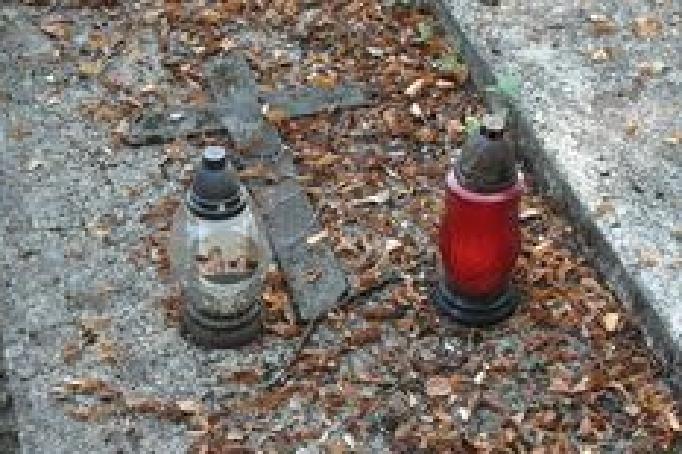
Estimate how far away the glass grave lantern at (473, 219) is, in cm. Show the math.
Opposite edges: (486, 115), (477, 327)
Physical size ≈ 28.6 cm
Size in pixels = √((486 - 477)² + (327 - 115)²) = 212 px
Focal length ≈ 1300 px
Distance from the camera = focal length · physical size / size in pixels = 1300 · 28.6 / 212 = 175.4 cm
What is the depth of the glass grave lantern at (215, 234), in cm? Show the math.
Opposite edges: (220, 144), (220, 348)
Physical size ≈ 26.5 cm
Size in pixels = 348 - 144 = 204 px
Distance from the camera = focal length · physical size / size in pixels = 1300 · 26.5 / 204 = 168.9 cm
